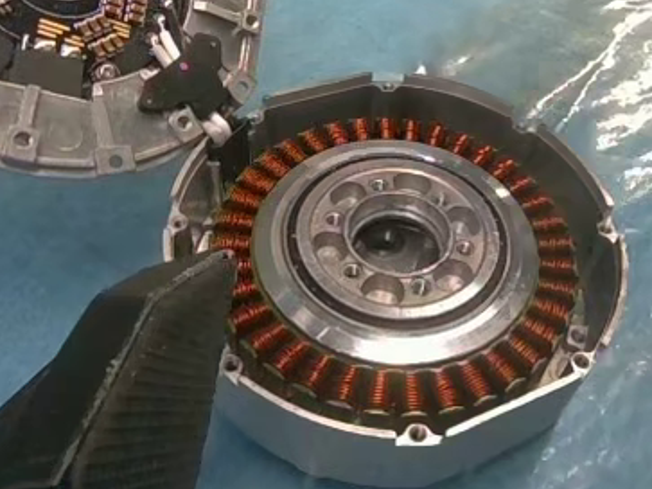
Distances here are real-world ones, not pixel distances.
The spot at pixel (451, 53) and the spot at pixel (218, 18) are 4 inches apart.
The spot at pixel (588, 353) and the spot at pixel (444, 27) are 6 inches apart.
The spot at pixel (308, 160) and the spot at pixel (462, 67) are 4 inches apart.
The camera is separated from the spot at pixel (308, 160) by 6 inches.
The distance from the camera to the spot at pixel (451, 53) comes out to 10 inches.
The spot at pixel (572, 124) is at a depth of 9 inches.
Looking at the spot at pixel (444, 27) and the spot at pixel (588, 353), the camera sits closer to the spot at pixel (588, 353).
